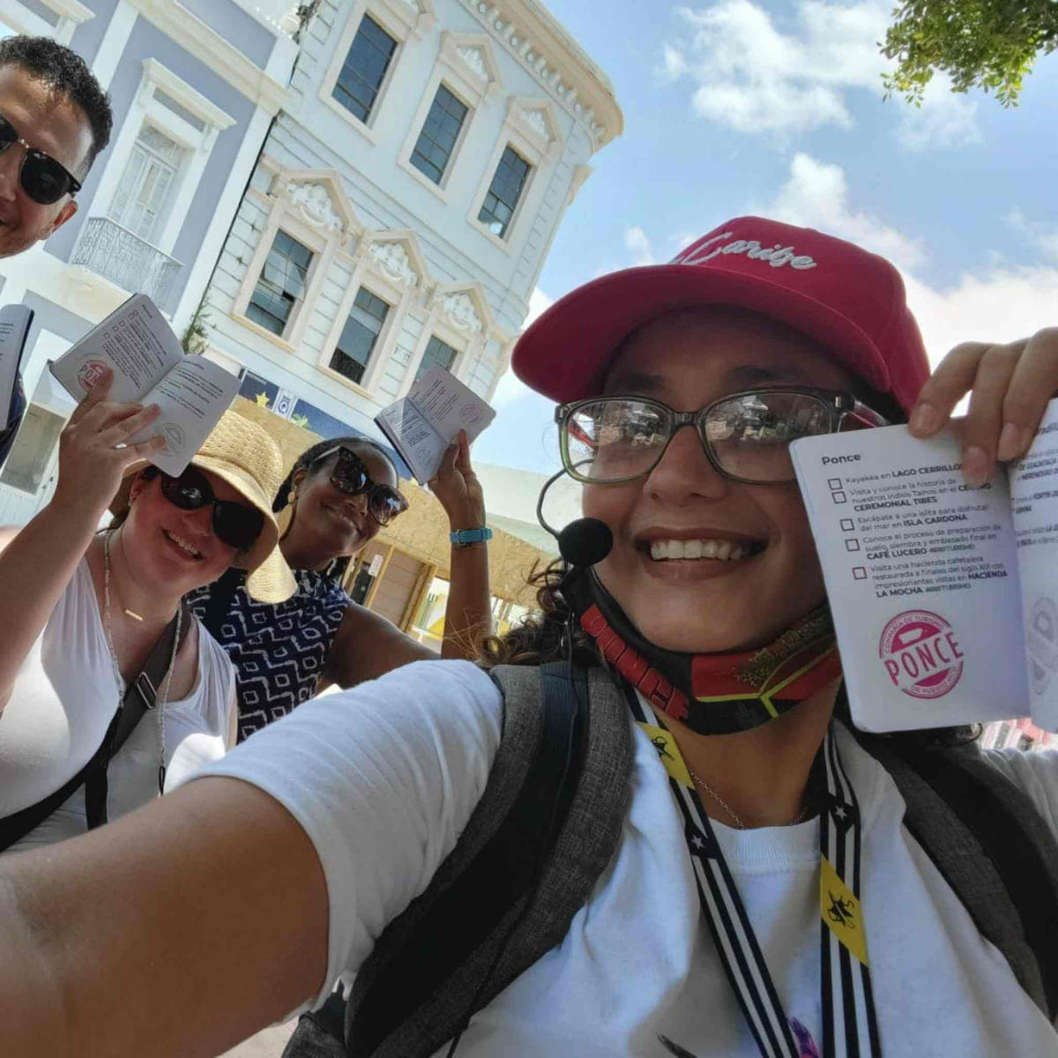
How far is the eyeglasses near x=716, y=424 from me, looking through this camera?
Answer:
about 59.8 centimetres
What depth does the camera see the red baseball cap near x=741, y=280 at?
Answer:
about 58.9 centimetres
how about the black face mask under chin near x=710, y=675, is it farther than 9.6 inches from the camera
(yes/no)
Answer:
yes
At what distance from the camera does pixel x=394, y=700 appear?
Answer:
about 50.3 centimetres
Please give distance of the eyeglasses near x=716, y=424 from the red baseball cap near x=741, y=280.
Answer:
about 7.2 centimetres
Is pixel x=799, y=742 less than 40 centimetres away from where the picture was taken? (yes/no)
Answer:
no
